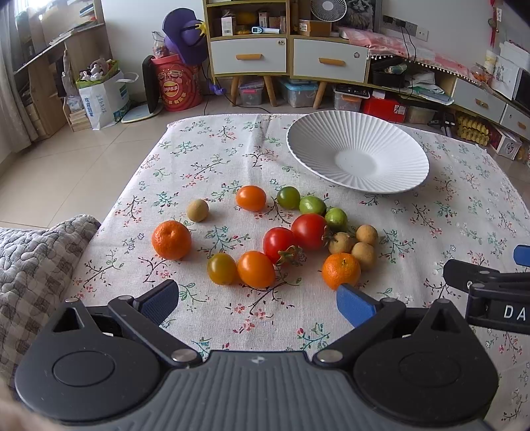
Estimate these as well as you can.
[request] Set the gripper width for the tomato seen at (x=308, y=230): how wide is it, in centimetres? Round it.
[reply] 3 centimetres
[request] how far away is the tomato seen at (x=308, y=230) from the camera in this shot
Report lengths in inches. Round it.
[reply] 9 inches
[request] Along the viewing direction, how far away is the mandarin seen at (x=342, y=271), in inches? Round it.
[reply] 8 inches
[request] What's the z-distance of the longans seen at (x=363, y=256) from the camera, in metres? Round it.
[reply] 0.23 metres
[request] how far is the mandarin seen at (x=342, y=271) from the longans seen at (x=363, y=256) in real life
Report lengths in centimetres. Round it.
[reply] 3 centimetres
